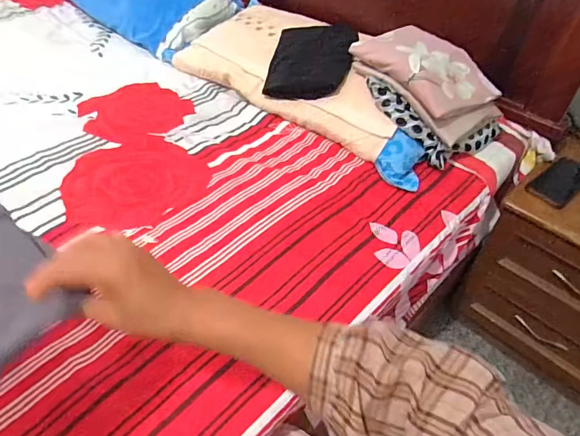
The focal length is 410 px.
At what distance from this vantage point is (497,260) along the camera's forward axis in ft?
3.028

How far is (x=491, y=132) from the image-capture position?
2.737ft

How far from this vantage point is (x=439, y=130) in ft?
2.487

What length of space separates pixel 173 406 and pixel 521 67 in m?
0.924

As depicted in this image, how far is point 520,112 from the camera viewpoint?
0.892 m

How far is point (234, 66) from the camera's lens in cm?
98.8

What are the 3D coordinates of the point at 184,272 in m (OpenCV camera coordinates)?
(-0.166, 0.087, 0.640)

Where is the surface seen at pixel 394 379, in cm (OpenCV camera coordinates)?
(8.0, 12.3, 30.9)

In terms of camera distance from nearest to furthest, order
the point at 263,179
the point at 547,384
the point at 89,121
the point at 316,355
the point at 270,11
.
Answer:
the point at 316,355 < the point at 263,179 < the point at 89,121 < the point at 547,384 < the point at 270,11

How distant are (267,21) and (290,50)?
245 millimetres

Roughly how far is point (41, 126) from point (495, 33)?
3.371ft

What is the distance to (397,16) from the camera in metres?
1.089

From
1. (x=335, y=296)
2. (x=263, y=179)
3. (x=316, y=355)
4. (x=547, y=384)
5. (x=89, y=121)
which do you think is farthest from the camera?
(x=547, y=384)

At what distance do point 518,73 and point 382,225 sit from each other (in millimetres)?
491

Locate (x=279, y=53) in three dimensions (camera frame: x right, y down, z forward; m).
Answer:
(-0.025, -0.382, 0.945)

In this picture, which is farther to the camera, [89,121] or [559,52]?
[89,121]

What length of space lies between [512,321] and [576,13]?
2.209 ft

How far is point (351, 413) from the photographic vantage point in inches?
12.49

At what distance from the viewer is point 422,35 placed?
0.857m

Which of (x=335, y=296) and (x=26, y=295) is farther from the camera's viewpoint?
(x=335, y=296)

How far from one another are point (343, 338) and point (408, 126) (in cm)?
55.7

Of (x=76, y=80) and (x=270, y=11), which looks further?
(x=270, y=11)

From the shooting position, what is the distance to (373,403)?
31.8 centimetres
